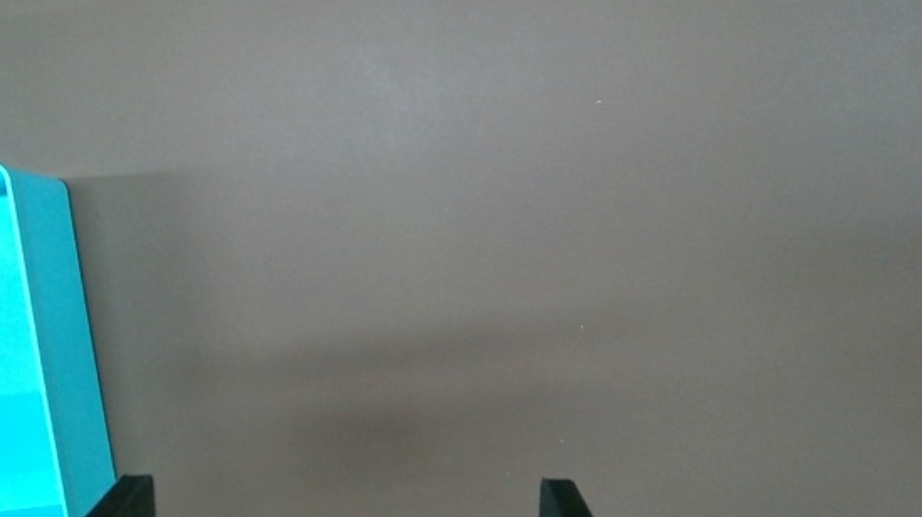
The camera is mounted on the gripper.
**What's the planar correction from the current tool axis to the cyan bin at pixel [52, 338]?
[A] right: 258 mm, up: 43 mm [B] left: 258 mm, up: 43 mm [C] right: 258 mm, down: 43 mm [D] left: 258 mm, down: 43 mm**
D

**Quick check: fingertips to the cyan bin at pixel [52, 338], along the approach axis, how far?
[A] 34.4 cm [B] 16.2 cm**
A

